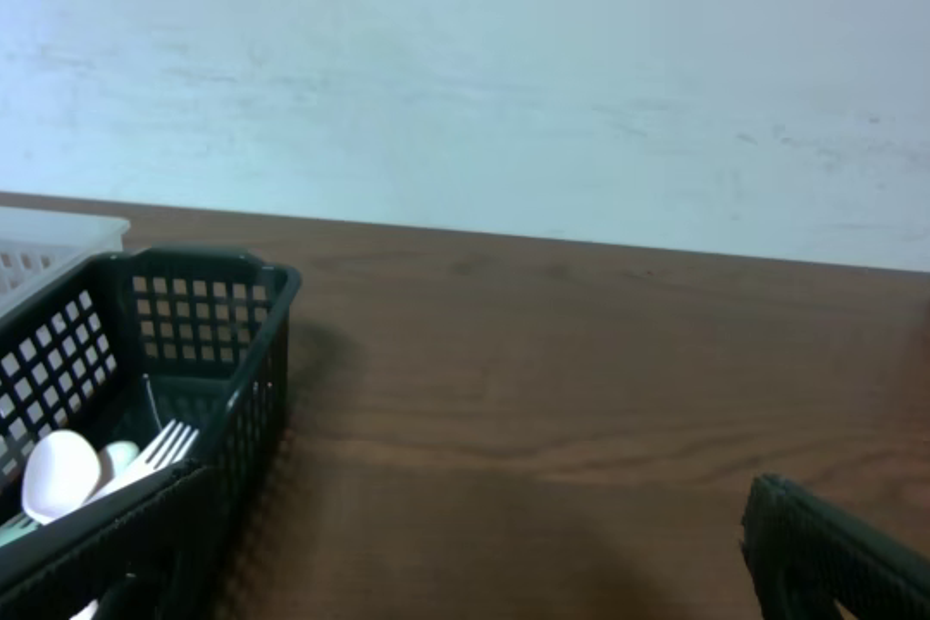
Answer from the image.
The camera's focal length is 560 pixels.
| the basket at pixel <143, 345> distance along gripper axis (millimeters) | 235 |
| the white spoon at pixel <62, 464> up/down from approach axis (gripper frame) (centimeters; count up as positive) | -11.2 |
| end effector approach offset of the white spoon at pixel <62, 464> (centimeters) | 14.2 |
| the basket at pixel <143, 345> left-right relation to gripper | left |
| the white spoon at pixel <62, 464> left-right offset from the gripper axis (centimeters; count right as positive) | -20.5 |
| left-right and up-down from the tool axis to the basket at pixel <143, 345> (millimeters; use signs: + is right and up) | (-212, -96) |
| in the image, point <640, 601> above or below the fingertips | below |
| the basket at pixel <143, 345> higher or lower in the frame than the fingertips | higher |
